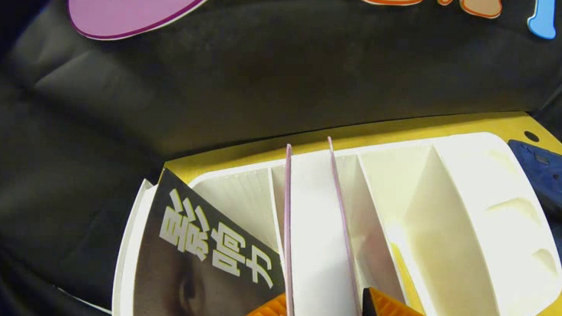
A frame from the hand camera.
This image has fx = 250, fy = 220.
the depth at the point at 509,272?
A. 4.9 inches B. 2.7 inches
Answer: A. 4.9 inches
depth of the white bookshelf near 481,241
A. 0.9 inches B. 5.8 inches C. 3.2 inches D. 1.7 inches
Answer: B. 5.8 inches
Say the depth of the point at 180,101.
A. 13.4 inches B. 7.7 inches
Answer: A. 13.4 inches
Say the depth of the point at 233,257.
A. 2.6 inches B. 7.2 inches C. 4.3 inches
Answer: B. 7.2 inches
